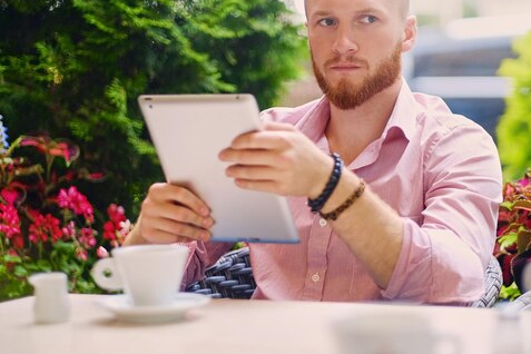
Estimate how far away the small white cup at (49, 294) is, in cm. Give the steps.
Edge pixels: (49, 272), (49, 324)
Real size ≈ 7.3 cm
Size in the image = 324 - 272 = 52 px
Focal length ≈ 970 px
Distance = focal length × real size / size in the image = 970 × 7.3 / 52 = 136.2 cm
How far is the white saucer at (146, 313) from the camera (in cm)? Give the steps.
Edge pixels: (98, 304), (210, 300)
Real size ≈ 15.6 cm
Size in the image = √((210 - 98)² + (304 - 300)²) = 112 px
Distance = focal length × real size / size in the image = 970 × 15.6 / 112 = 135.1 cm
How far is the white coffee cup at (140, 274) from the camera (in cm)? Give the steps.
Edge pixels: (91, 273), (184, 271)
Real size ≈ 13.3 cm
Size in the image = √((184 - 91)² + (273 - 271)²) = 93 px
Distance = focal length × real size / size in the image = 970 × 13.3 / 93 = 138.7 cm
